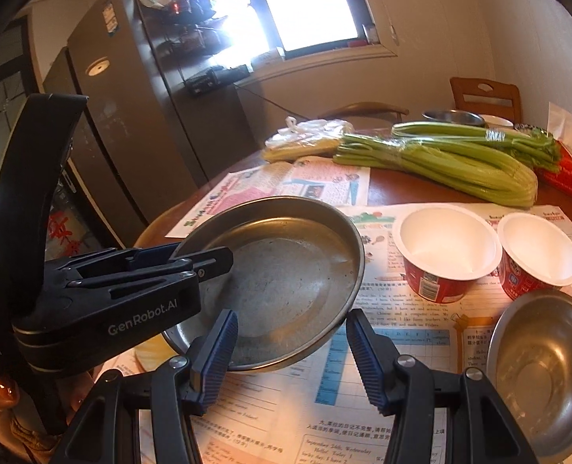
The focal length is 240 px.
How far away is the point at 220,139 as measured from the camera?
109.8 centimetres

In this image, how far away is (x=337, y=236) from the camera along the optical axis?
0.168 meters

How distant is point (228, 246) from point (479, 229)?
236mm

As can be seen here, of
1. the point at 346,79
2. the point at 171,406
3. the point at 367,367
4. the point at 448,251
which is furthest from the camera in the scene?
the point at 346,79

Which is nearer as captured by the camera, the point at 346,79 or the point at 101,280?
the point at 101,280

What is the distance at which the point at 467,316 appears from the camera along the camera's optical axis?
0.536 feet

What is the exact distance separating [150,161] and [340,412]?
1.083m

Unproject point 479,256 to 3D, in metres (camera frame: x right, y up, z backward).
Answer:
(0.186, -0.020, -0.179)

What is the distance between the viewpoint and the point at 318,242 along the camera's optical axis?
17.3 centimetres

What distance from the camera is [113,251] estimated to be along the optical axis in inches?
5.64

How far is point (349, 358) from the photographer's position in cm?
17.7

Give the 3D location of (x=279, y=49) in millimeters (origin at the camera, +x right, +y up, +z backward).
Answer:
(-44, 1041, -1093)

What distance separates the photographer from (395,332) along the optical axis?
18.0 cm

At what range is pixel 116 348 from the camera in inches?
2.48

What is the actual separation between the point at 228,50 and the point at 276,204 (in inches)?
57.19

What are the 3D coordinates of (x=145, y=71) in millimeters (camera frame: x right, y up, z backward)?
(-524, 611, -649)

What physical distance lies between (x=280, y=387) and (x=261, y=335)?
80 mm

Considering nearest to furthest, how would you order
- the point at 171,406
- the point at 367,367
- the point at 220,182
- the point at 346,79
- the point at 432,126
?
the point at 171,406
the point at 367,367
the point at 432,126
the point at 220,182
the point at 346,79

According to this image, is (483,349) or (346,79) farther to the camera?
(346,79)

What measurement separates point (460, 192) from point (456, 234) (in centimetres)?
15.3

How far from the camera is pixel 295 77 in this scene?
45.50 inches

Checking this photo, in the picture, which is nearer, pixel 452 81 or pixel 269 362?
pixel 269 362

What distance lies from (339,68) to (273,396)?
1.394 metres
